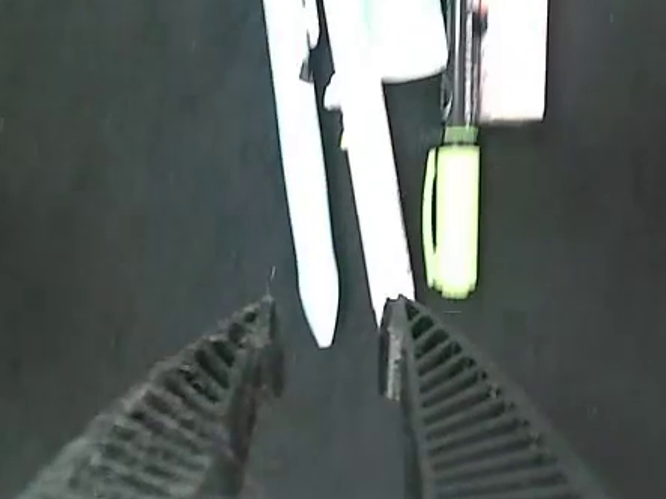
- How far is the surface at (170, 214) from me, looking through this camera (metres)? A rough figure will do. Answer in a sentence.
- The estimated depth of the surface at (170, 214) from the camera is 0.21 metres.
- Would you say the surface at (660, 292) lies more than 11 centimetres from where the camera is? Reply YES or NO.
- YES.
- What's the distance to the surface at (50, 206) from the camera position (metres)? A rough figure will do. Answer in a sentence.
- The surface at (50, 206) appears at a camera distance of 0.20 metres.
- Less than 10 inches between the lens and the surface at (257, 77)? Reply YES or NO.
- YES.
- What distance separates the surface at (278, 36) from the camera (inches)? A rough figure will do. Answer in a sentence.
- From where the picture was taken, the surface at (278, 36) is about 8 inches away.
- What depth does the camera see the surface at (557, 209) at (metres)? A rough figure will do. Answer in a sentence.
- The distance from the camera to the surface at (557, 209) is 0.21 metres.
